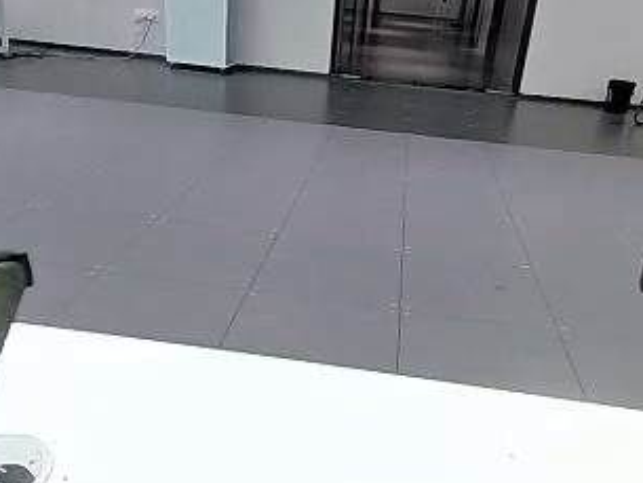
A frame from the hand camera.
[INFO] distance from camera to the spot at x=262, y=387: 42.3 cm
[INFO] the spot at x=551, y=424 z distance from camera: 41.0 cm
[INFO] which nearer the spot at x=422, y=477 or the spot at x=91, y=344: the spot at x=422, y=477
